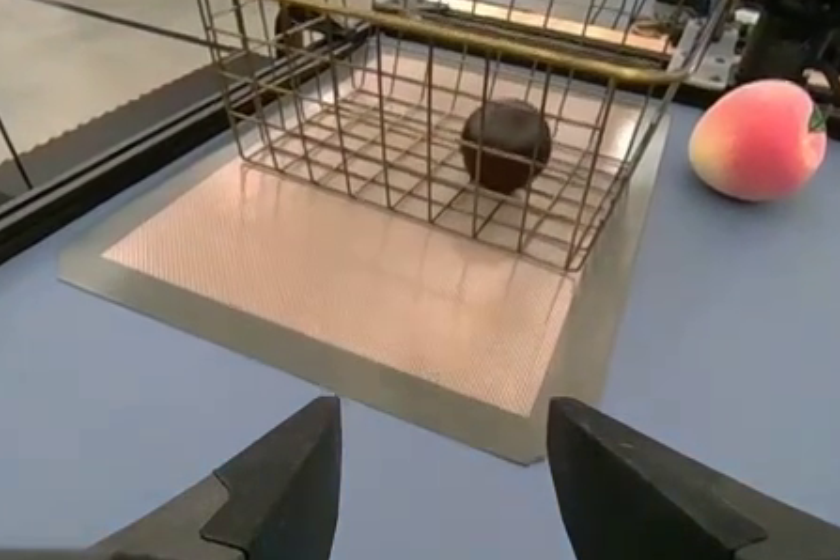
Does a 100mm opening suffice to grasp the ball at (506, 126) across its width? yes
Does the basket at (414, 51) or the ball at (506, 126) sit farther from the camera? I think the basket.
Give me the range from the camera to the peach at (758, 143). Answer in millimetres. The peach at (758, 143) sits about 384mm away.
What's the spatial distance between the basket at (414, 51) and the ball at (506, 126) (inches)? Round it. Somewhere around 11in.
